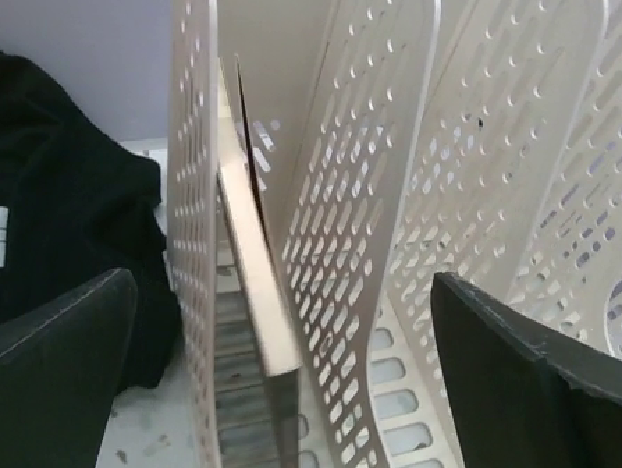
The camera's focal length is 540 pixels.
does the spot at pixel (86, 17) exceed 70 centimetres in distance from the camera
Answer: no
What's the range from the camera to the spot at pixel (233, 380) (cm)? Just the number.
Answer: 36.3
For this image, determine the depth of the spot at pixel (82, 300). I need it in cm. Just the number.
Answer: 11.9
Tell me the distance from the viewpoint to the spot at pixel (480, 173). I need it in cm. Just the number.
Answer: 30.4
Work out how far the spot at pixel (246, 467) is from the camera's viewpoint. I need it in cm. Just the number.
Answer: 33.3
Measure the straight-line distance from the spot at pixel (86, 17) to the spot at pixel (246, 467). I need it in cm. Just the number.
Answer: 33.4
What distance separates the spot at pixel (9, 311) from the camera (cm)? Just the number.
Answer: 31.9
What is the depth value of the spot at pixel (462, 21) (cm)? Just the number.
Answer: 29.2
